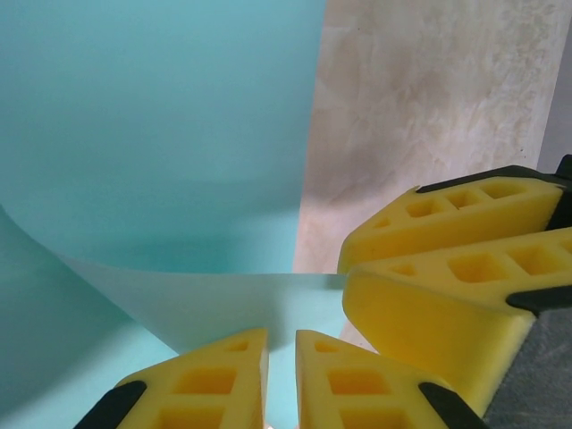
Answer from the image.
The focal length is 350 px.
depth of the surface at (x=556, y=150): 20.1 inches
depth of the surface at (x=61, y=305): 3.2 inches
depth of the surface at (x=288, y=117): 4.8 inches
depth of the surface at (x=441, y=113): 8.4 inches
